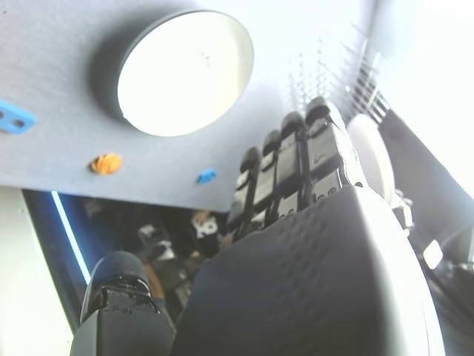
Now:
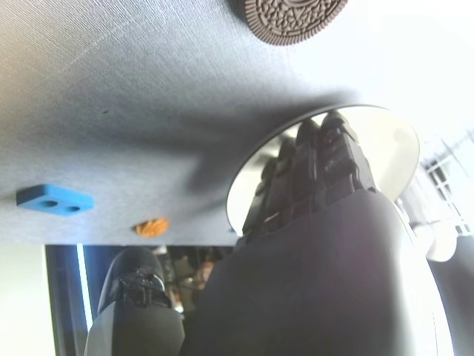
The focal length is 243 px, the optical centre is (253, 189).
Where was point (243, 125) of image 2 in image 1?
[116, 20]
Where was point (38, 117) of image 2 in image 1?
out of view
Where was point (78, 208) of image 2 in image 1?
[23, 123]
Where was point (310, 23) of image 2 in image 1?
out of view
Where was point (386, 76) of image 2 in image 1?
out of view
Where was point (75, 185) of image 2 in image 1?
[13, 98]
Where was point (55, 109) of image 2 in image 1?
out of view
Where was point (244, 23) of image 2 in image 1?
out of view
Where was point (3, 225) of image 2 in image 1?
out of view
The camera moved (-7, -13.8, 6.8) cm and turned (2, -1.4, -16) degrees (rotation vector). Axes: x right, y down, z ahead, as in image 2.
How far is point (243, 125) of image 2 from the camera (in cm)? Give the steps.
Same point in image 1: (116, 20)
Lens distortion: small
Corrected for the turn = (116, 20) rotated by (-2, 1.4, 16) degrees = (176, 5)
Shift in y = 5 - 125 = -120 px
Pixels from centre = 5 - 189 = -184 px
Depth = (focal length × move down - pixels from centre × move ahead) / shift = (243 × (-13.8) - (-184) × 6.8) / (-120) = (-3353.4 - (-1251.2)) / (-120) = -2102.2 / (-120) = 17.5 cm
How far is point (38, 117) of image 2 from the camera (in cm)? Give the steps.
Same point in image 1: out of view, so can't triangulate
Estimated depth ≈ 10.7 cm
